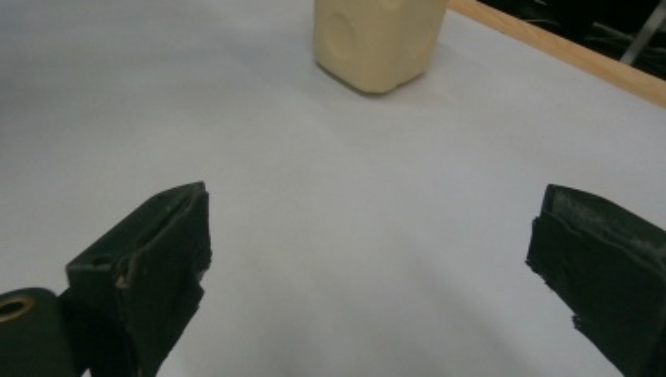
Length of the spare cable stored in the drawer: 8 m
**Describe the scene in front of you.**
A pale, smooth tabletop fills most of the view, with a wooden edge at the top right and a dark area beyond it. A cream-coloured object with rounded dimples stands near the top, partly cut off by the frame. Two dark, worn gripper jaws reach in from the left and right, with nothing held between them.

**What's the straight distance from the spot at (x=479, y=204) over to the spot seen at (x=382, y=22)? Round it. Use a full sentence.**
Measured in 3D, the distance from the spot at (x=479, y=204) to the spot seen at (x=382, y=22) is 13 cm.

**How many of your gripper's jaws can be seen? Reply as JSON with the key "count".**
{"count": 2}

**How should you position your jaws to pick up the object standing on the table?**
One on each side, then close gently.

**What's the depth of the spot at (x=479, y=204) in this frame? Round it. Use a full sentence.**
The camera is separated from the spot at (x=479, y=204) by 24 cm.

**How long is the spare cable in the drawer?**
8 m

